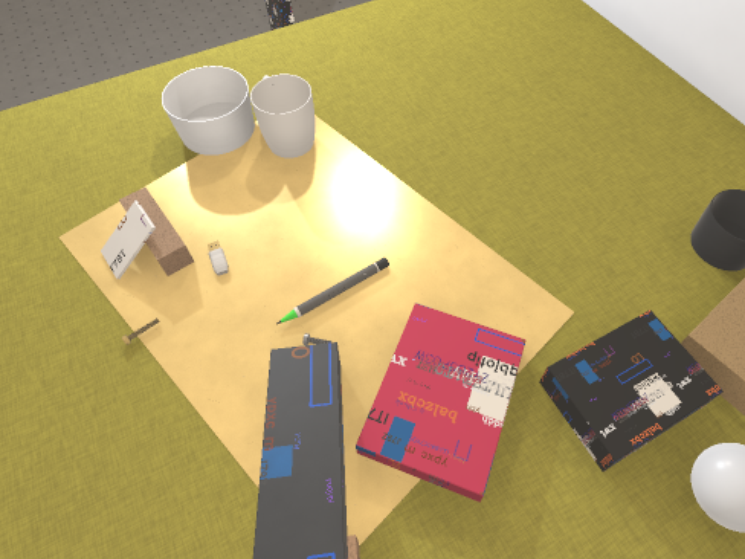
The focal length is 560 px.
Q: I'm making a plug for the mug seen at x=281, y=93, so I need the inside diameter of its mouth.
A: 2.7 in
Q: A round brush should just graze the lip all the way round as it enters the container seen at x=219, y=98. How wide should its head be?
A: 4.0 in
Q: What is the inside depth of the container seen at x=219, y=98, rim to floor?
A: 2.1 in
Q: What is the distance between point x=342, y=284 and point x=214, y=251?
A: 5.9 in
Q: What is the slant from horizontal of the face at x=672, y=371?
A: 0°
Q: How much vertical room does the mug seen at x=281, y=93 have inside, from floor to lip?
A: 2.7 in
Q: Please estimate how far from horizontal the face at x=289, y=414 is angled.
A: 15°
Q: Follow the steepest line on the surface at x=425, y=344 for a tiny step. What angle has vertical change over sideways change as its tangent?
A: 0°
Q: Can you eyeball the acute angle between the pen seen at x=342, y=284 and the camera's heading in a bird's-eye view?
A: 61°
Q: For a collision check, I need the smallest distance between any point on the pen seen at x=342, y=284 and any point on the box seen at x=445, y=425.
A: 2.4 in
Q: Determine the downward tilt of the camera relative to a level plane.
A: 58°
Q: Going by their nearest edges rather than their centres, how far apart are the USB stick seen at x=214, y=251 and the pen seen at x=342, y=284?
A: 3.4 in
